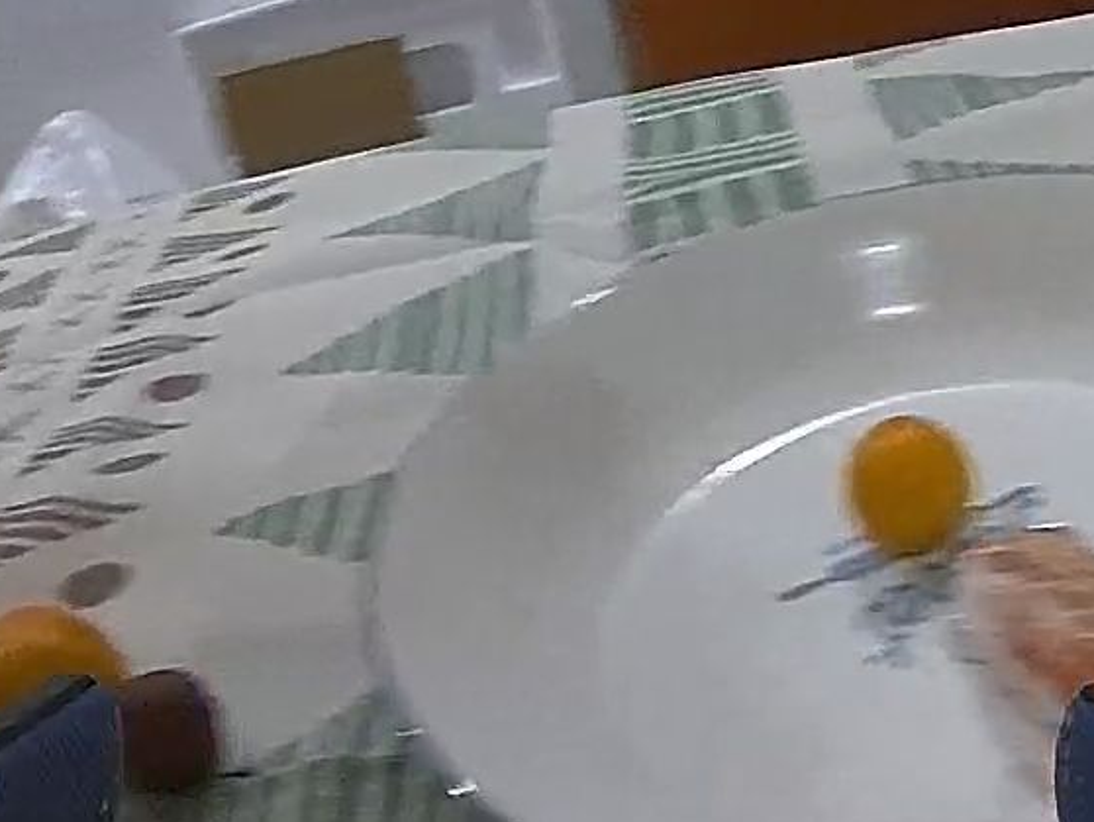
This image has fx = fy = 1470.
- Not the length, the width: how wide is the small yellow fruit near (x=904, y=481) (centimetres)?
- 2.4 cm
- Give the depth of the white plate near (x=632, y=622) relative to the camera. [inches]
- 10.9 in
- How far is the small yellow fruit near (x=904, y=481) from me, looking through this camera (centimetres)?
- 27.1 cm
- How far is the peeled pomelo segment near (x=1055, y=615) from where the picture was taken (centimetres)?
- 21.9 cm
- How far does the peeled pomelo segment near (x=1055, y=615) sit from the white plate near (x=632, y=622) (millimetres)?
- 87 mm
